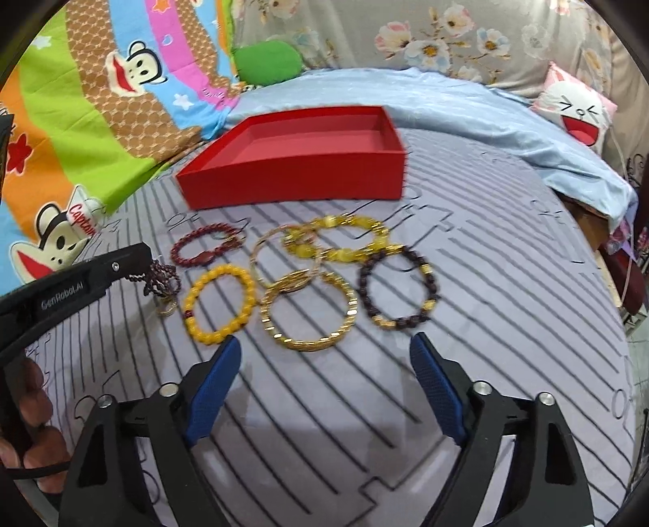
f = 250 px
(1) Need depth of point (153, 283) from the camera. (Unit: meters) A rough figure will do.
Solution: Roughly 0.16 meters
(2) Point (291, 91) is how far from the camera? (Unit: meters) A rough figure will do.
Solution: Roughly 0.62 meters
(3) Is it more than 0.73 meters from the camera to point (251, 141)?
Solution: No
(4) What's the depth of point (140, 288) in this frame? (Unit: meters) A rough figure will do.
Solution: Roughly 0.19 meters
(5) please estimate depth for point (247, 271)
(Unit: meters) A rough figure will do.
Solution: Roughly 0.19 meters
